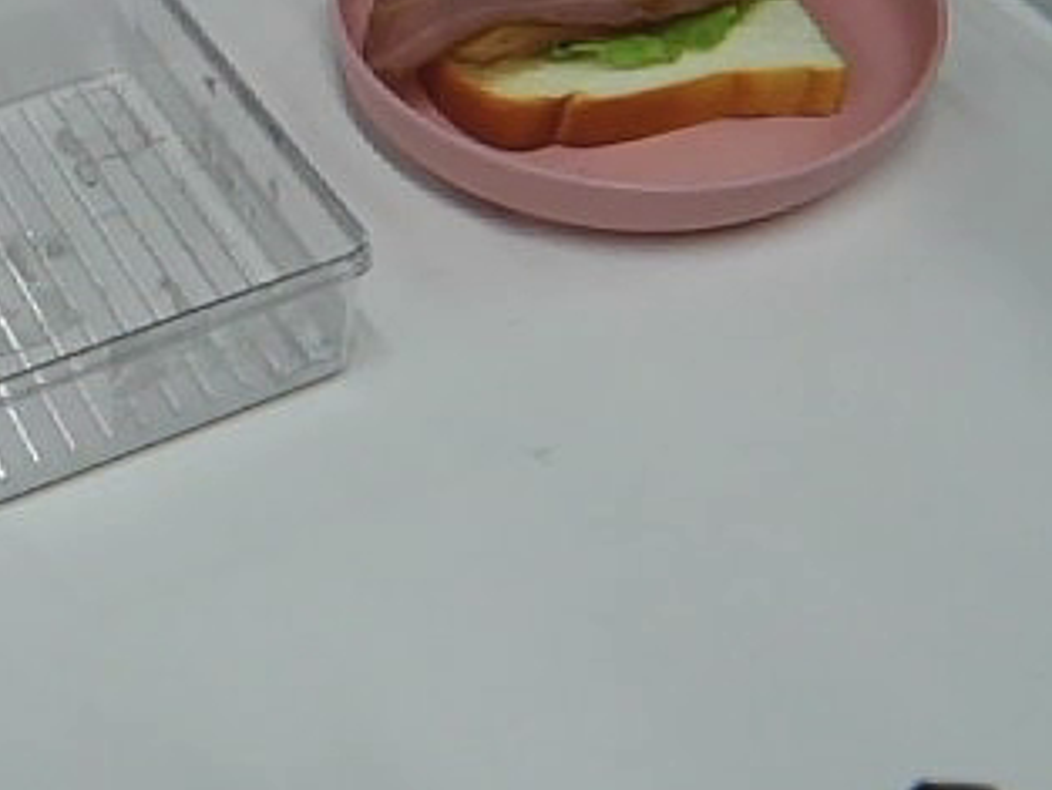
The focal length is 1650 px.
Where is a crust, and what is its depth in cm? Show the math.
Location: (734, 95)
Edge pixels: (438, 105), (834, 112)
Size in the image = √((834 - 438)² + (112 - 105)²) = 396 px
Actual size ≈ 13.5 cm
Distance from the camera = focal length × actual size / size in the image = 1650 × 13.5 / 396 = 56.2 cm
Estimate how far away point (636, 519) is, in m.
0.460
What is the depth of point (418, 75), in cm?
57.7
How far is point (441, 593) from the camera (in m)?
0.444
